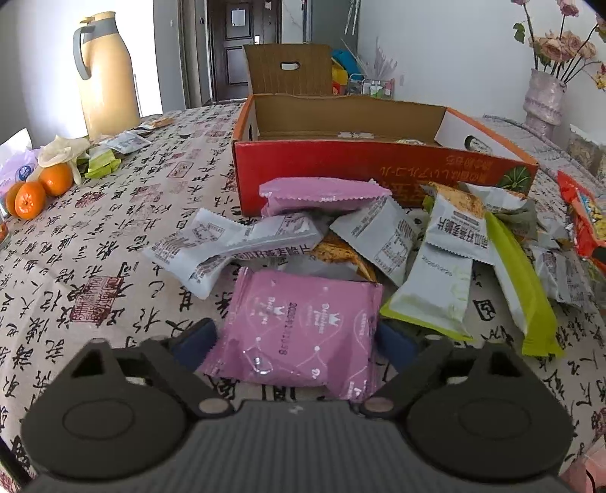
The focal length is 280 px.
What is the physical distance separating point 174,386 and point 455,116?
0.484 metres

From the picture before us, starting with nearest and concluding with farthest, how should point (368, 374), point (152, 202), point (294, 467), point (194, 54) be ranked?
point (294, 467)
point (368, 374)
point (152, 202)
point (194, 54)

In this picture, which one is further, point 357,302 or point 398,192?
point 398,192

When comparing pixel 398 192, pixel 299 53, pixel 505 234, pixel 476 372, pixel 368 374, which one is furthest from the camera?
pixel 299 53

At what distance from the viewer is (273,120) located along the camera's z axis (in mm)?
389

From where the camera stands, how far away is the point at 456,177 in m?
0.225

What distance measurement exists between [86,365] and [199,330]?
0.059 m

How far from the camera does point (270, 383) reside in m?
0.127

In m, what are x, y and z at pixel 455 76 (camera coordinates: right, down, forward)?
(0.788, -0.889, 1.053)

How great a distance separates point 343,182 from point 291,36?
4.718m

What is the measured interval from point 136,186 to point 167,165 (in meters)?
0.060

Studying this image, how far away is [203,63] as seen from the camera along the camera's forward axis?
3.304 meters

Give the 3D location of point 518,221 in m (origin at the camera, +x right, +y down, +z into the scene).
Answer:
(0.188, -0.028, 0.186)

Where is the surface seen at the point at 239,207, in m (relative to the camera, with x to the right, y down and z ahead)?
(-0.054, -0.043, 0.255)

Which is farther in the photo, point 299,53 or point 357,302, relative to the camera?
point 299,53

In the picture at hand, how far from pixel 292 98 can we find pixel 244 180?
0.749ft

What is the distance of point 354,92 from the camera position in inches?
78.17

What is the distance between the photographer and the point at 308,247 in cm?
16.7

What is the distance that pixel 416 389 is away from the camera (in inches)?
2.50

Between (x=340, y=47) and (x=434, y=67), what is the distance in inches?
64.01

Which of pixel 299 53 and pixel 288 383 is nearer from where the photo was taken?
pixel 288 383

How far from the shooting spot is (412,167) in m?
0.216

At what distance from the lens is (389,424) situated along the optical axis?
51mm
